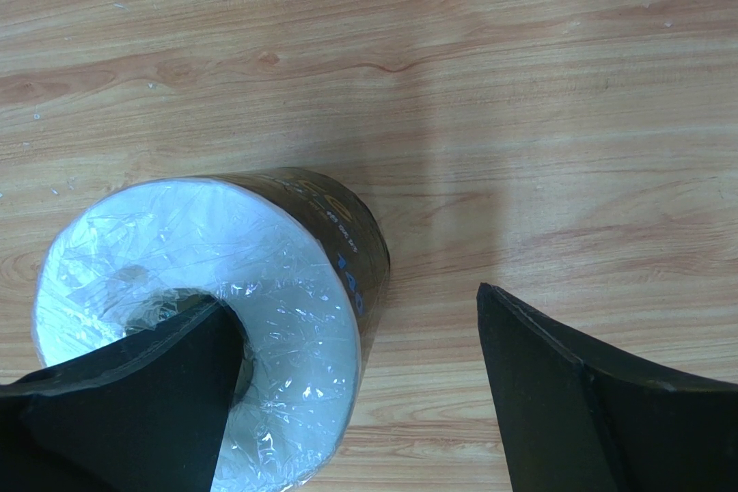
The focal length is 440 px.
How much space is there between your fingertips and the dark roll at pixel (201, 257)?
Approximately 5.6 centimeters.
